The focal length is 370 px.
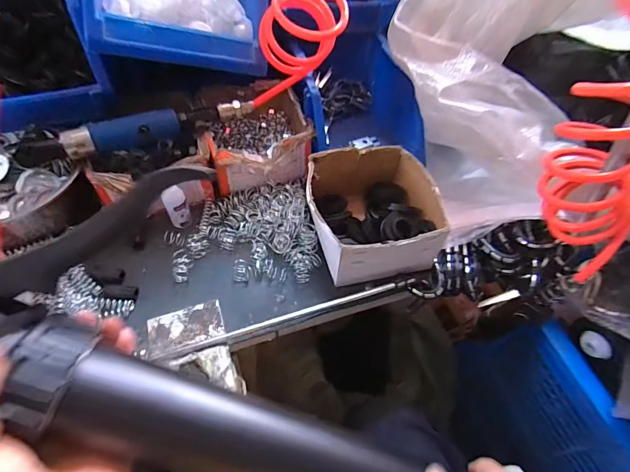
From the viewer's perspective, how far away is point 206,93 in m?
0.523

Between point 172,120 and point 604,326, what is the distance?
1.843 ft

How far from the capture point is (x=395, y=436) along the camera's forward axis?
0.420m

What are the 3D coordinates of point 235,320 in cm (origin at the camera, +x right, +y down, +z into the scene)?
(-8.7, 9.3, 40.3)

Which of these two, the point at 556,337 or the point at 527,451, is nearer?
the point at 556,337

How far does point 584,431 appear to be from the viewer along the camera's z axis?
1.543 ft

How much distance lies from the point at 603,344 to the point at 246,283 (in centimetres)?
42.9

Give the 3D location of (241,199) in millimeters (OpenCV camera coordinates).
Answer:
(-95, -47, 479)

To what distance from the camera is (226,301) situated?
413 mm

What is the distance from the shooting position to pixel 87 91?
0.432 meters

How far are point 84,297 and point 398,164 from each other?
1.294 ft

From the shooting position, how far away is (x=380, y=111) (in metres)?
0.568

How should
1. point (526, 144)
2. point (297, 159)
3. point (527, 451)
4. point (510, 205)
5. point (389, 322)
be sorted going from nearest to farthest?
point (526, 144), point (510, 205), point (297, 159), point (527, 451), point (389, 322)

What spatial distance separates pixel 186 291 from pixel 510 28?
47.6cm

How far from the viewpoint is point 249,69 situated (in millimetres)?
447

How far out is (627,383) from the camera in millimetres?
399

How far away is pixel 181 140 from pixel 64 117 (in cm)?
13.4

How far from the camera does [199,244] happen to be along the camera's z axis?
0.440 meters

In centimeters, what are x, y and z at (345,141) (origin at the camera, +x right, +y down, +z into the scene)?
(4.5, -14.3, 55.5)

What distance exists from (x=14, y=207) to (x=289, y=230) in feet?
0.999

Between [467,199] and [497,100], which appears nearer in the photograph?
[497,100]

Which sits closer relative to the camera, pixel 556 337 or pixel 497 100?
pixel 497 100

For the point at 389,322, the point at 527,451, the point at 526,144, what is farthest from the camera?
the point at 389,322
